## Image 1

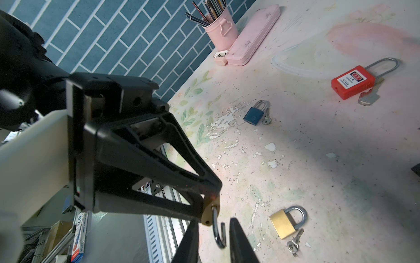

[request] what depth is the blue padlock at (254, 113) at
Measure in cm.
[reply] 36.6 centimeters
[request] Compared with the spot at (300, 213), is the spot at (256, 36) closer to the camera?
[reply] no
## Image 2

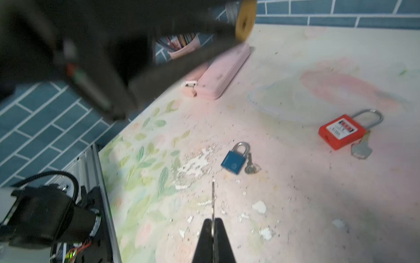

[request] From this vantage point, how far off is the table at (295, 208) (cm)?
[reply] 22.3 centimeters
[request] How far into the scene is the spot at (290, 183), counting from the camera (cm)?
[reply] 24.4 centimeters
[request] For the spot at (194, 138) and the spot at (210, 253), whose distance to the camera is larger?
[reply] the spot at (194, 138)
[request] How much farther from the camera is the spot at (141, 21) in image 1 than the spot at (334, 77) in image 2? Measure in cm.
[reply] 23.7 centimeters
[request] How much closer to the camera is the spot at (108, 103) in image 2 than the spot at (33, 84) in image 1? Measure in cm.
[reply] 3.2 centimeters
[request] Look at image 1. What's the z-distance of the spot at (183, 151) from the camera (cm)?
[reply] 12.6 centimeters
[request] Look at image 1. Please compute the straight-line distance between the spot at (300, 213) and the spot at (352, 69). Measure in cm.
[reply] 25.5 centimeters
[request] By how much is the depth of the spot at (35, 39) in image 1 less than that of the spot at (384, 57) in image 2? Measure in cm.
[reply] 14.5 centimeters
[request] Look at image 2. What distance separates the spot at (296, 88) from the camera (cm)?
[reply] 34.6 centimeters
